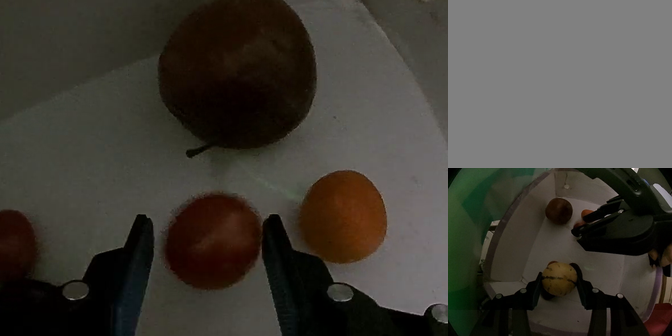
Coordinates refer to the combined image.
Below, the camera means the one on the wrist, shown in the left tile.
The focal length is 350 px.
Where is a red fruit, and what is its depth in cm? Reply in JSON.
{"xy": [213, 239], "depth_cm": 10.4}
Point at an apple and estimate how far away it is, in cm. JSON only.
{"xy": [238, 70], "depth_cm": 12.0}
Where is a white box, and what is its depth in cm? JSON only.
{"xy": [91, 35], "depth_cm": 15.1}
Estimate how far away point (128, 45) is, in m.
0.169
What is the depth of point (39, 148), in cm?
17.4
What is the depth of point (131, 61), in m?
0.182
